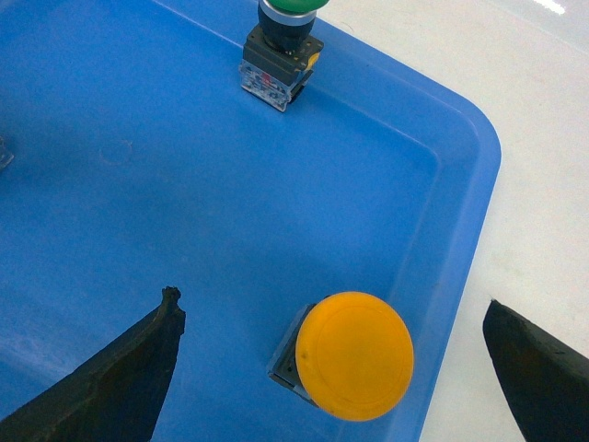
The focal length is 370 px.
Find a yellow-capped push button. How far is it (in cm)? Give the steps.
Pixel: (354, 355)
Opposite edges: (354, 292), (354, 421)
Span in pixels = 421 - 292 = 129 px
Actual span ~ 3.7 cm
Depth = focal length * actual span / span in pixels = 370 * 3.7 / 129 = 10.6 cm
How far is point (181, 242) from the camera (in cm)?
18.9
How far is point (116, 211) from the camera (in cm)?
18.8
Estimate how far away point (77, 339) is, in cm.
16.4
